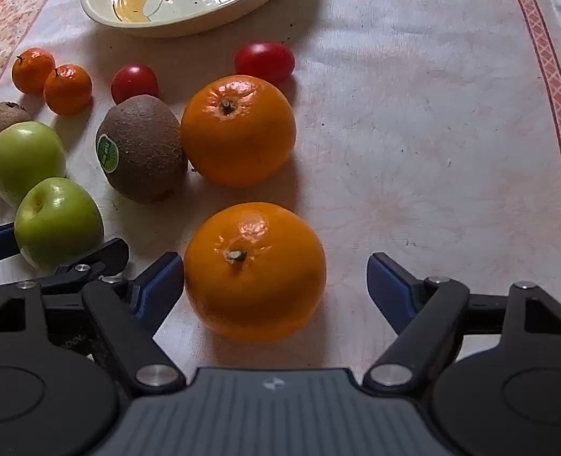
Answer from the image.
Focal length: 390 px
Input: Could you work out the distance between pixel (x=87, y=233) and pixel (x=124, y=335) in millimeters? Return JSON.
Output: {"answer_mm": 138}
Input: Could you work out the distance between pixel (x=360, y=369) and pixel (x=516, y=319) in millimeters? Return JSON.
Output: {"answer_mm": 113}
Input: Could you work out the distance between pixel (x=556, y=329) and pixel (x=526, y=101) in millimeters? Return JSON.
Output: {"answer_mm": 188}
Input: From the camera's point of view, how much farther is pixel (x=360, y=369) than pixel (x=450, y=409) in millimeters? Return JSON.
Output: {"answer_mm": 127}
Input: What's the camera depth reading for pixel (x=124, y=335) in millimeters? Return JSON.
Output: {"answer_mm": 73}
Input: Can you tell how far pixel (x=556, y=329) is from the camera in millimeters? Return JSON.
Output: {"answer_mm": 71}
